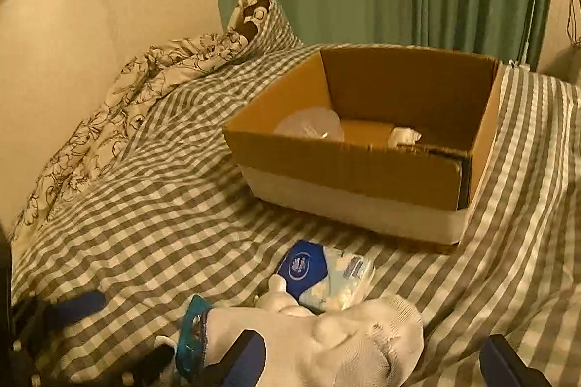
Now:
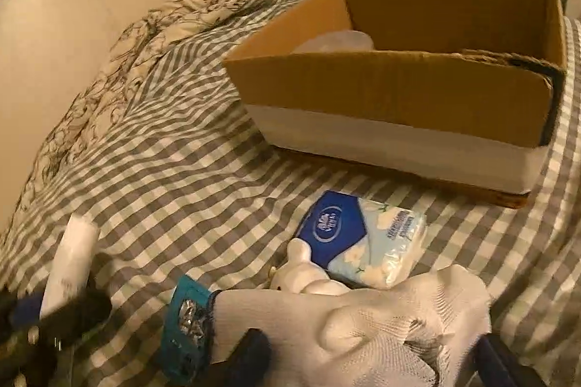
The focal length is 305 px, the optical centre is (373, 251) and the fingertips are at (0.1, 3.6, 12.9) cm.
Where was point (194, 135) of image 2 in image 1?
[193, 183]
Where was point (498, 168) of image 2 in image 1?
[429, 226]
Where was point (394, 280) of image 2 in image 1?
[347, 308]
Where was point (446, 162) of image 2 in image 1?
[390, 221]
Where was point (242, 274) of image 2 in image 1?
[232, 301]
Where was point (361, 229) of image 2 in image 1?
[324, 270]
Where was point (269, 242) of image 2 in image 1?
[254, 277]
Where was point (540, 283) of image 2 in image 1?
[460, 311]
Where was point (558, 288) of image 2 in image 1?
[475, 315]
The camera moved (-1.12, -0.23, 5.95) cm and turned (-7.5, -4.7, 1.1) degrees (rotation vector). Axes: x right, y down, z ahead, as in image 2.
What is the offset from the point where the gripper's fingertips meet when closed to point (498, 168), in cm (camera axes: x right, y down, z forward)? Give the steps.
In image 1: (429, 226)
Lens distortion: too large to triangulate
Depth: about 16.1 cm
Right of the camera: about 7.2 cm
Down from the camera: about -4.8 cm
Offset = (right, down, depth) - fingertips = (7.2, -4.8, 16.1) - (0.1, 3.6, 12.9) = (7.1, -8.4, 3.2) cm
Between the fingers? no
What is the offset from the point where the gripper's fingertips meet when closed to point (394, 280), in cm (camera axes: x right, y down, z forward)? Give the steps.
In image 1: (347, 308)
Lens distortion: small
Corrected for the turn = (347, 308) rotated by (7.5, 4.7, -1.1) degrees = (373, 268)
Shift in x = 373 - 394 = -21 px
Pixels from centre = 373 - 373 = 0 px
Depth = (focal length * move right - pixels from centre * move ahead) / shift = (305 * (-1.12) - 0 * 5.95) / (-21) = (-341.6 - 0) / (-21) = -341.6 / (-21) = 16.3 cm
Right of the camera = (x - centre x) * depth / focal length = (394 - 373) * 16.3 / 305 = 1.1 cm
Down from the camera = (y - centre y) * depth / focal length = (280 - 251) * 16.3 / 305 = 1.5 cm
Offset = (right, down, depth) - fingertips = (1.1, 1.5, 16.3) - (0.1, 3.6, 12.9) = (1.0, -2.1, 3.4) cm
Between the fingers? no
